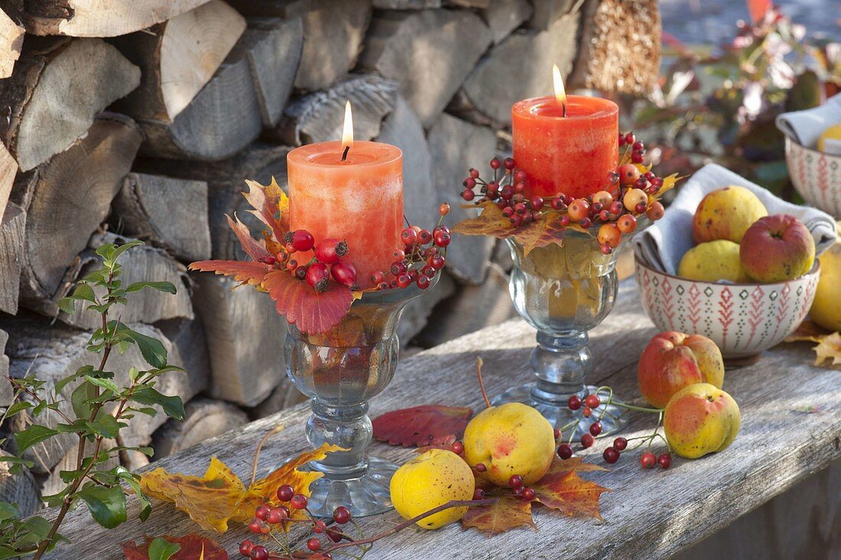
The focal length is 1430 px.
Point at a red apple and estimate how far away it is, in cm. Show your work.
Position in the image: (677, 366)
Edges: (638, 379), (720, 350)
Span in pixels = sqrt((720 - 638)^2 + (379 - 350)^2) = 87 px
True span: about 6.5 cm
Distance from the camera = focal length * true span / span in pixels = 1430 * 6.5 / 87 = 106.8 cm
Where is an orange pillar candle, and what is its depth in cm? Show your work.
Position in the image: (350, 198)
Edges: (318, 144), (388, 267)
Span in pixels = sqrt((388 - 318)^2 + (267 - 144)^2) = 142 px
True span: about 9.1 cm
Distance from the camera = focal length * true span / span in pixels = 1430 * 9.1 / 142 = 91.6 cm
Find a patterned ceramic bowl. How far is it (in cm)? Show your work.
Position in the image: (728, 309)
Edges: (641, 301), (805, 316)
Span in pixels = sqrt((805 - 641)^2 + (316 - 301)^2) = 165 px
True span: about 13.0 cm
Distance from the camera = focal length * true span / span in pixels = 1430 * 13.0 / 165 = 112.7 cm
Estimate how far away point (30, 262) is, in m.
1.090
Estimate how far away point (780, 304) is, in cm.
112.0
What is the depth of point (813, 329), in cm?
122.1
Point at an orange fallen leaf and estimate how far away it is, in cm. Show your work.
Position in the image: (228, 490)
Edges: (144, 491), (320, 476)
Span in pixels = sqrt((320 - 144)^2 + (491 - 476)^2) = 177 px
True span: about 11.9 cm
Distance from the camera = focal length * true span / span in pixels = 1430 * 11.9 / 177 = 96.1 cm
